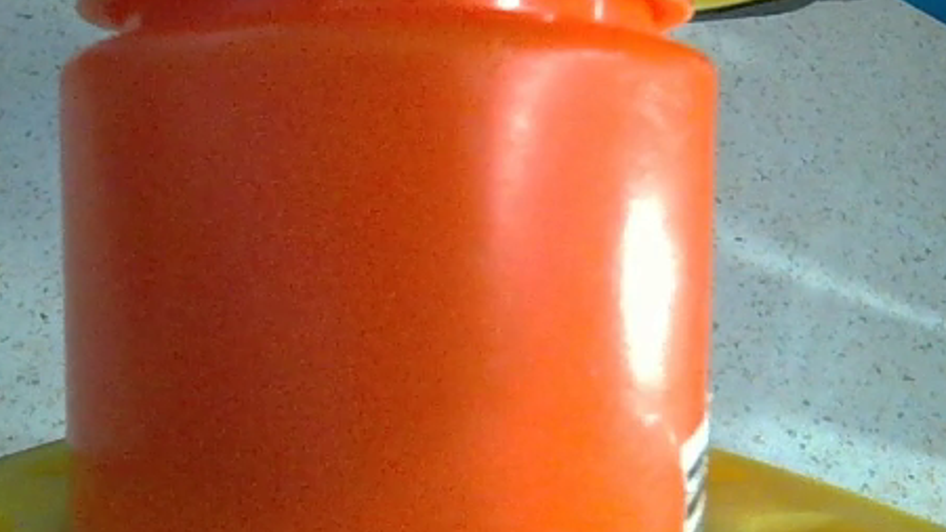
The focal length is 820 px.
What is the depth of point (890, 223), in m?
0.425
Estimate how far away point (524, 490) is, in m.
0.051
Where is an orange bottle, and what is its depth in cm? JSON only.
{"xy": [389, 127], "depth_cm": 4.9}
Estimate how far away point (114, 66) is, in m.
0.054
